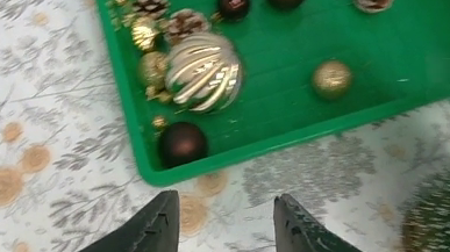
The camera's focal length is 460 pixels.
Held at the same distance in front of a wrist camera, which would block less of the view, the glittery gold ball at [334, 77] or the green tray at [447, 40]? the glittery gold ball
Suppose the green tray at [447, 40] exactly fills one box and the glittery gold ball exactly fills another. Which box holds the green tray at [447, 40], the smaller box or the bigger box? the bigger box
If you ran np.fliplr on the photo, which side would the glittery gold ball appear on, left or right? left
